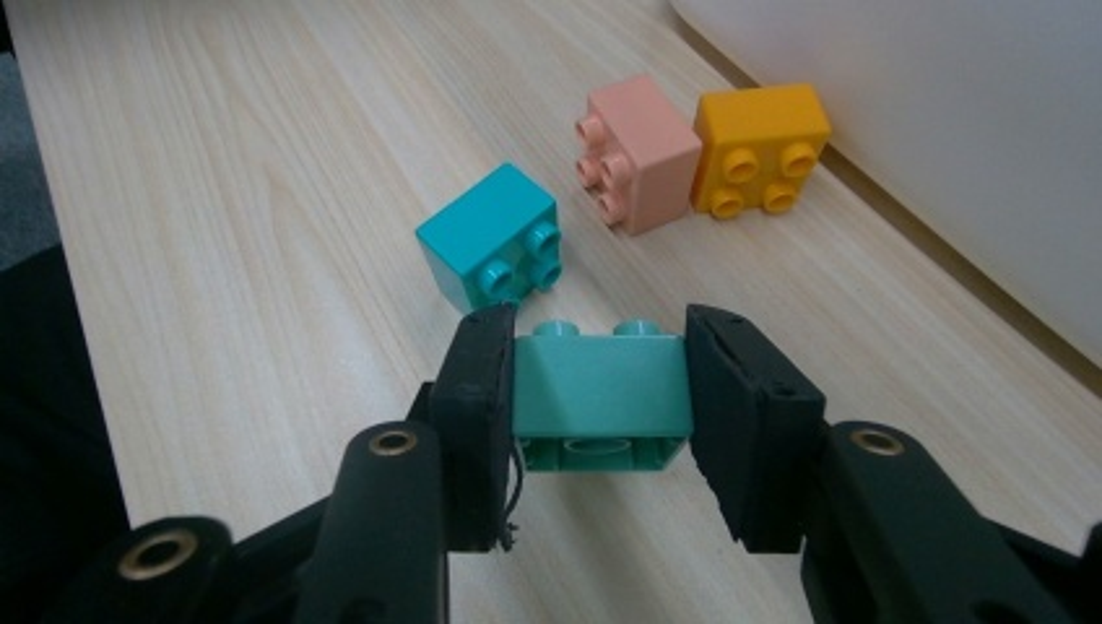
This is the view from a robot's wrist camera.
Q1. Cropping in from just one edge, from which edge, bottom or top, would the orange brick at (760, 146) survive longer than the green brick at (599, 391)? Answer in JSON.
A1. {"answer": "bottom"}

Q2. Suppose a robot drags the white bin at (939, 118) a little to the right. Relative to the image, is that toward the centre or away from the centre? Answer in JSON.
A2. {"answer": "away from the centre"}

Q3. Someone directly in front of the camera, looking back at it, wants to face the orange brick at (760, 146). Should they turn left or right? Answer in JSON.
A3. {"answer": "left"}

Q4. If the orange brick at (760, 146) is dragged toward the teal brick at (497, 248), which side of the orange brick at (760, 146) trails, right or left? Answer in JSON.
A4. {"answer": "right"}

